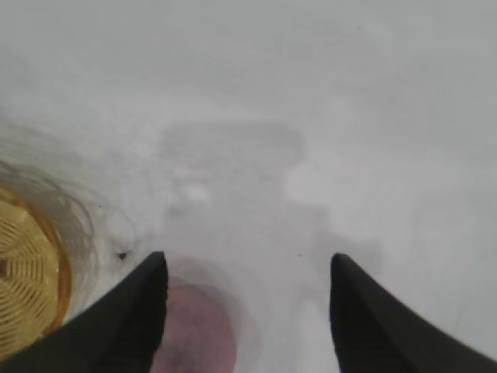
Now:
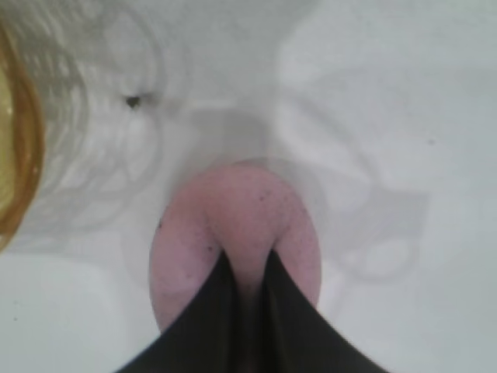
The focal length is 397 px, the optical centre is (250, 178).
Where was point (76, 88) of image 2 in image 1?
[92, 252]
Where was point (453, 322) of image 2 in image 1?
out of view
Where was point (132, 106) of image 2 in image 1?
[122, 259]
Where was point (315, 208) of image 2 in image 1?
[239, 308]
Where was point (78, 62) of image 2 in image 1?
[93, 239]
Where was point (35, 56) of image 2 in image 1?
[71, 239]
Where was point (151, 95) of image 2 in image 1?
[131, 251]
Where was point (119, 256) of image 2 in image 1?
hidden
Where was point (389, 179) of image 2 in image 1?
[282, 283]
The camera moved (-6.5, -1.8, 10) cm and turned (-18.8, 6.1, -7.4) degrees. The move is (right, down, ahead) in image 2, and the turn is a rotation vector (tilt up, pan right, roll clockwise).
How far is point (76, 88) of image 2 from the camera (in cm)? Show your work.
In image 1: (92, 252)
Lens distortion: small
With the camera's turn undone = (92, 252) rotated by (18.8, -6.1, 7.4) degrees = (40, 96)
Shift in x = 40 - 76 = -36 px
Pixels from centre = 40 - 250 = -210 px
Depth = (focal length * move right - pixels from centre * move ahead) / shift = (397 * (-6.5) - (-210) * 10) / (-36) = (-2580.5 - (-2100)) / (-36) = -480.5 / (-36) = 13.3 cm
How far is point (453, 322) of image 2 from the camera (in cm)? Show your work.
In image 1: out of view, so can't triangulate
Estimated depth: about 18.5 cm
